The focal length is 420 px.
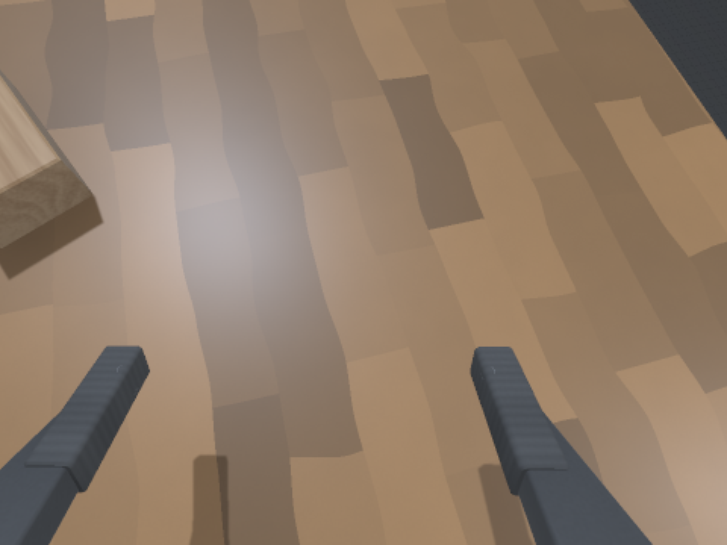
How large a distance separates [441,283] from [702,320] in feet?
0.36

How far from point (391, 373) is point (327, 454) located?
0.124 ft

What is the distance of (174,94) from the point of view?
0.20m

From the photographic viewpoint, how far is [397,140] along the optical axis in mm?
206

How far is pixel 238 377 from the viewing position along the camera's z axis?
0.16 metres

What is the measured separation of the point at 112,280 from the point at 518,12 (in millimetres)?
254

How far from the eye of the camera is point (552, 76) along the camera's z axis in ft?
0.75

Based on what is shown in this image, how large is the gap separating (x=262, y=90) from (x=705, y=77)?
1570mm

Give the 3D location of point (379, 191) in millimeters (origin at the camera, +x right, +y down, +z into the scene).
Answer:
(7, -37, 194)

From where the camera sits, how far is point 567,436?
0.16 m

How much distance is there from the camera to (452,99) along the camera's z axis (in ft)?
0.71

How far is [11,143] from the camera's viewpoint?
0.16 meters

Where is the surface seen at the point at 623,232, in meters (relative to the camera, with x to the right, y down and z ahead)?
(0.116, -0.018, 0.197)

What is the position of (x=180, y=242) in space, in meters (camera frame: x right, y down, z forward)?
(-0.078, -0.012, 0.176)

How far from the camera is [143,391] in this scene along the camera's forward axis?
0.15 m

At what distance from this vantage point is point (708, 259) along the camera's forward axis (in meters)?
0.20
